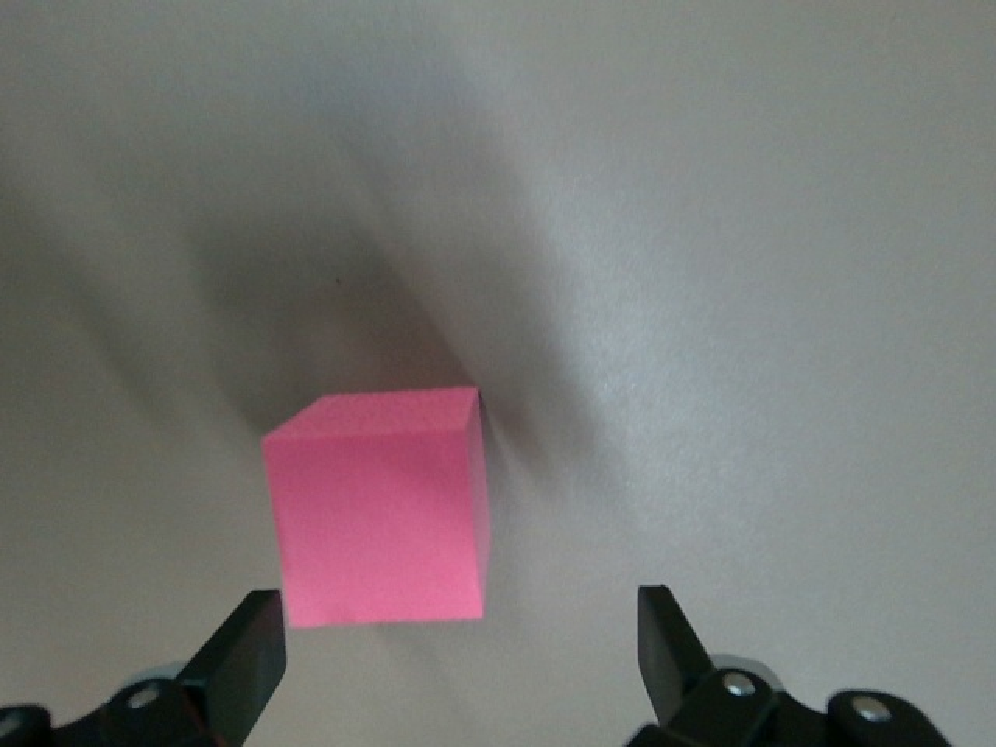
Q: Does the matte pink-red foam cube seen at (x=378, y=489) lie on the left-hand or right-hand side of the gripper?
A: left
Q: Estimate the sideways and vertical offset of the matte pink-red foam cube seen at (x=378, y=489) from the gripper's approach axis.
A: left by 2.4 cm, up by 2.7 cm
